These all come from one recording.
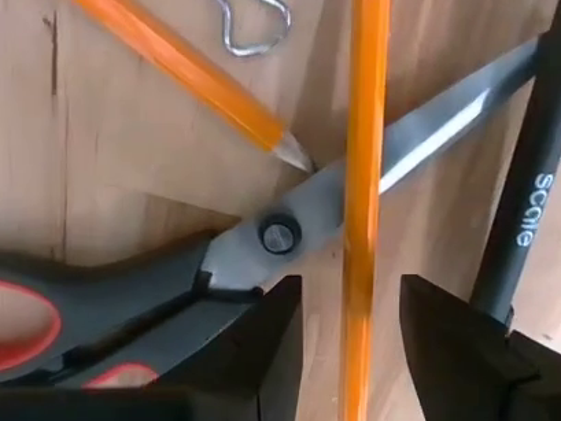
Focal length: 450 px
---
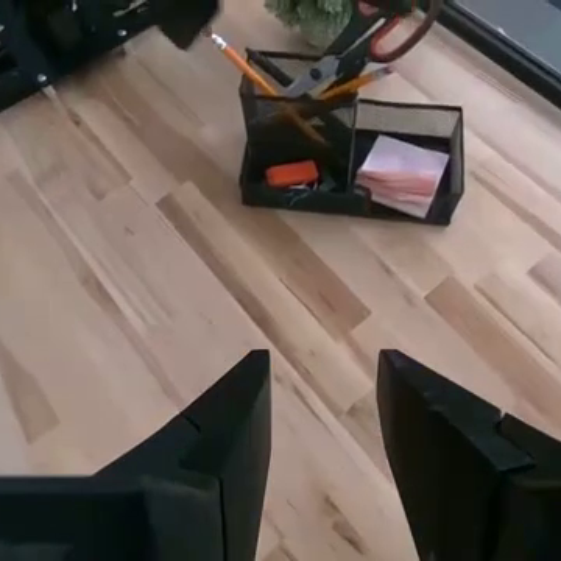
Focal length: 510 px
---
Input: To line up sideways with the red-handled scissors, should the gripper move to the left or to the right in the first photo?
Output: left
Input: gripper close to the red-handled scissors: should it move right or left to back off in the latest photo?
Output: left
